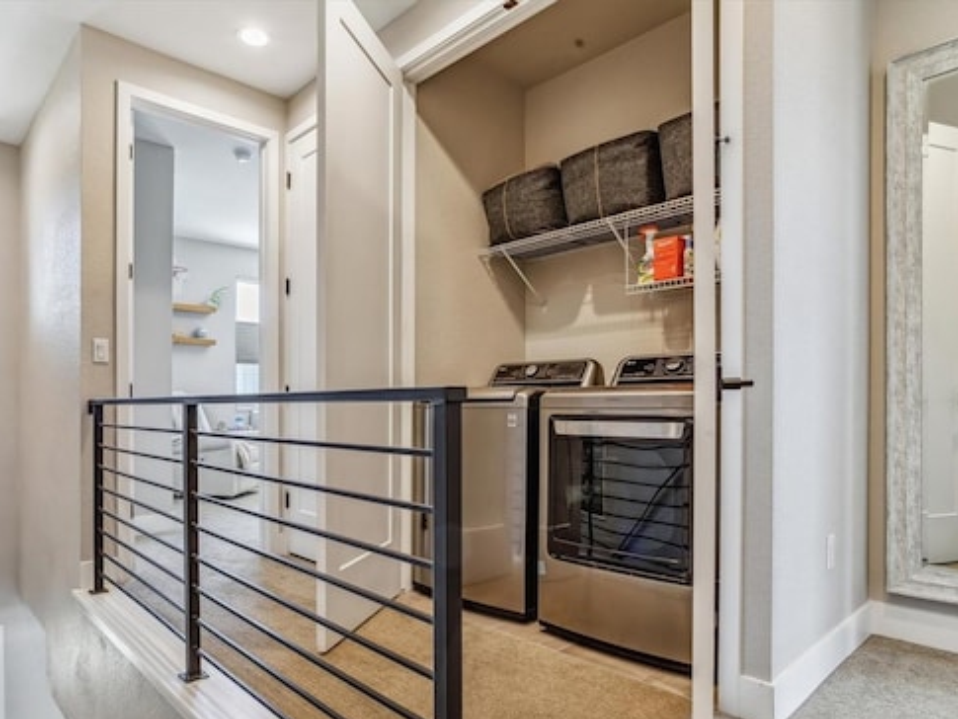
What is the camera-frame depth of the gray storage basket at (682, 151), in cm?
222.3
